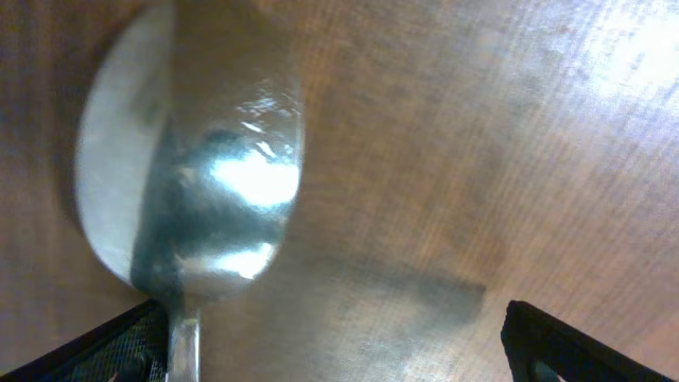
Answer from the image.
<question>i need the depth for the spoon handle located at (185, 319)
Spell it out.</question>
<answer>four inches</answer>
<question>Is my end effector aligned on the spoon handle located at (185, 319) inside 0.87 inches? Write 1 for yes and 0 for no.</question>
<answer>0</answer>
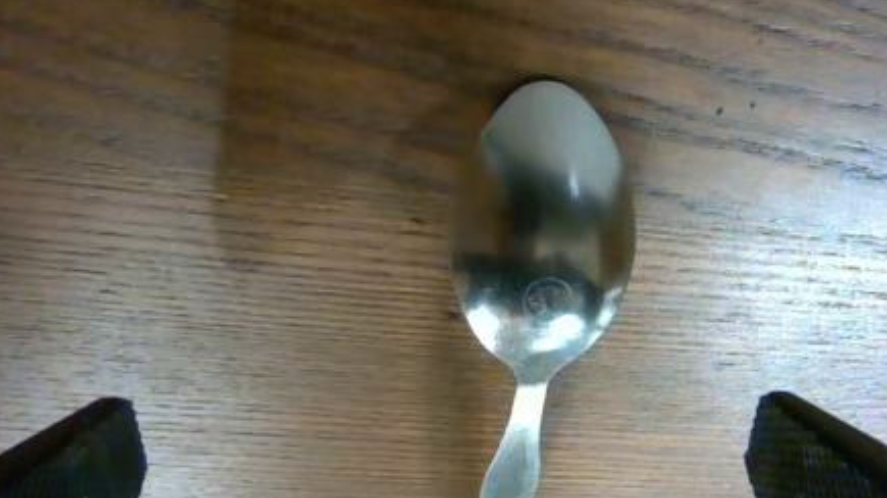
<question>i need the depth for the spoon located at (545, 207)
Spell it out.</question>
<answer>four inches</answer>
